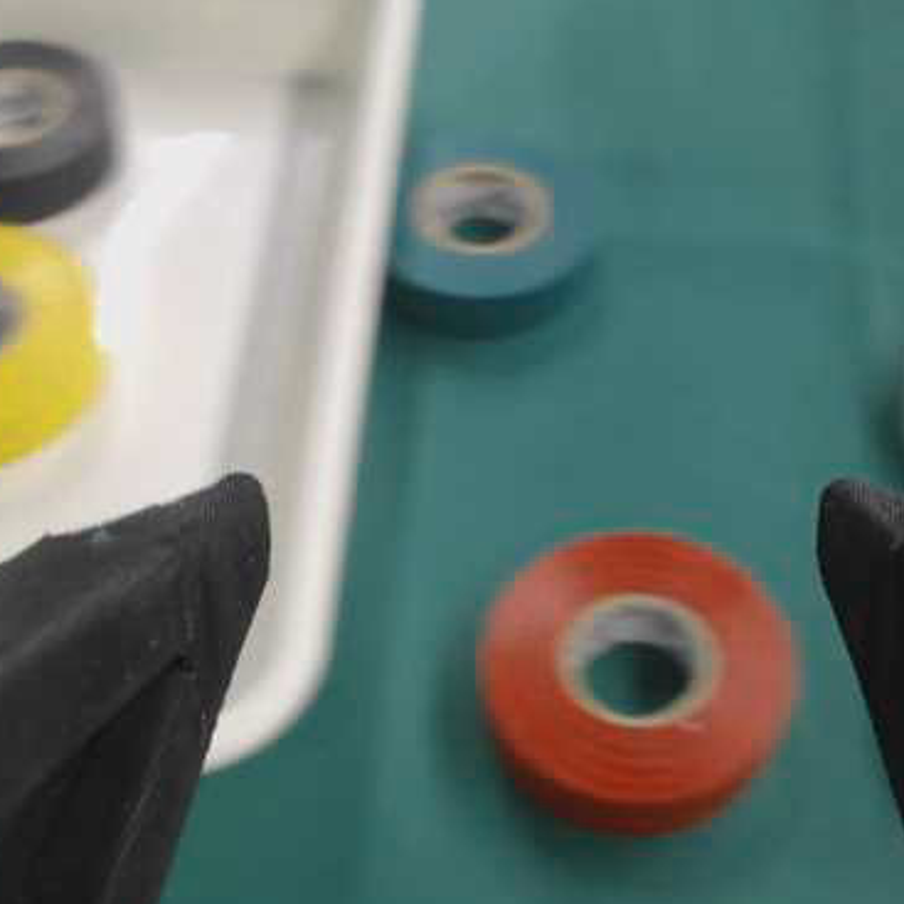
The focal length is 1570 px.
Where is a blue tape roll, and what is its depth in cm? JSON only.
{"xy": [491, 222], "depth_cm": 48.1}
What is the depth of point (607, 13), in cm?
55.1
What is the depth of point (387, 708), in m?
0.385
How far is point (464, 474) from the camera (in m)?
0.428
